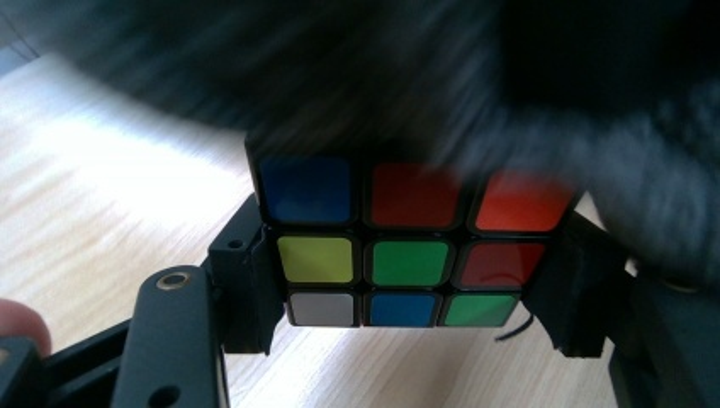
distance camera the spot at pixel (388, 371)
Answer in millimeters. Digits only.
156

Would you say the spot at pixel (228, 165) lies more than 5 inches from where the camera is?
Yes.

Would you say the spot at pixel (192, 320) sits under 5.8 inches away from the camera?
Yes.

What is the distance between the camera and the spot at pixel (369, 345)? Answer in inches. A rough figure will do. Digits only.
6

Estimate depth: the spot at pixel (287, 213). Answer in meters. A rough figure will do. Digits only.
0.08

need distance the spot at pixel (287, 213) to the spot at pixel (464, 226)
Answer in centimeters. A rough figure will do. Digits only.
4

